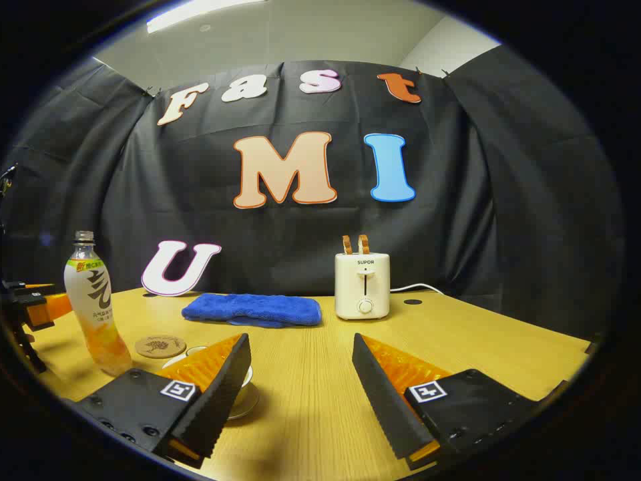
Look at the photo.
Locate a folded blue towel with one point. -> x=253, y=309
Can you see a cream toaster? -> yes
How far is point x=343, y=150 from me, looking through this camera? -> The camera sees point x=343, y=150 at a depth of 74.2 cm.
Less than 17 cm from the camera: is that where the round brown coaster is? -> no
